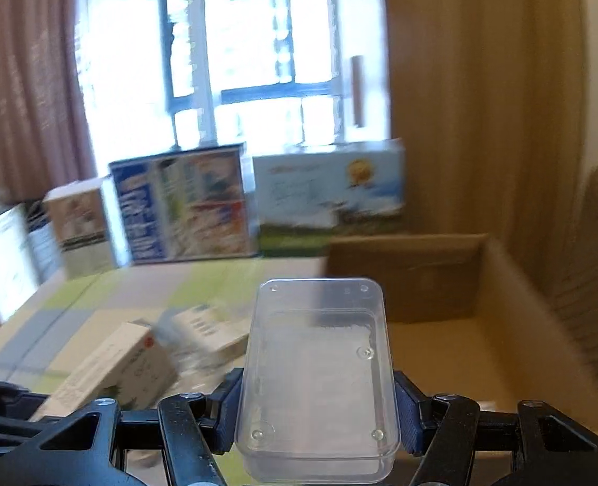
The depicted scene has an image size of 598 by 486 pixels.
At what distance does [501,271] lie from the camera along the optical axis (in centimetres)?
40.7

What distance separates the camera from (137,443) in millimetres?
78

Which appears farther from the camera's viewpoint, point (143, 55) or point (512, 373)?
point (143, 55)

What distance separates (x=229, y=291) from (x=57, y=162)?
4.653 feet

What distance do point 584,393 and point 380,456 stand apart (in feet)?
0.73

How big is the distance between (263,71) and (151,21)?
105.7cm

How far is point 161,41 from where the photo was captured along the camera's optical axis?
2842 millimetres

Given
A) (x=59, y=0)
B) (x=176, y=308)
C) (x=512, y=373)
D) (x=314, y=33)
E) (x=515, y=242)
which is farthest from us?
(x=314, y=33)

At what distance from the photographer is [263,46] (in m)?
3.01

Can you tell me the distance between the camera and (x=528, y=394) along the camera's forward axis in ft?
1.05

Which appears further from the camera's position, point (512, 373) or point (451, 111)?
point (451, 111)

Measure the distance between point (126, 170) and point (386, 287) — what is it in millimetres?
531

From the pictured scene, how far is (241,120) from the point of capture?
3.18 metres

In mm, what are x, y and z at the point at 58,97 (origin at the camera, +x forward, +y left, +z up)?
(1463, 1089, 686)

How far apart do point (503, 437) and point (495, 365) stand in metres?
0.41

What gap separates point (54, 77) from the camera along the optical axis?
142.6 cm

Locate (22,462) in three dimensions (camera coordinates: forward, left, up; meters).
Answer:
(0.050, 0.051, -0.038)

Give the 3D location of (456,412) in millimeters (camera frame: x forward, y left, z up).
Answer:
(82, -38, -40)

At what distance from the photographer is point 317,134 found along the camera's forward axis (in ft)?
10.89

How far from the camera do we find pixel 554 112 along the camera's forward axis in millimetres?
733

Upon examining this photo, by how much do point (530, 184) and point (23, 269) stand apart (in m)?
1.74

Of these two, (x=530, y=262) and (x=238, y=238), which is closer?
(x=238, y=238)

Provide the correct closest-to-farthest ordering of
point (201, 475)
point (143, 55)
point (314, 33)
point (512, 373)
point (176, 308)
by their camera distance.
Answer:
point (201, 475) < point (512, 373) < point (176, 308) < point (143, 55) < point (314, 33)
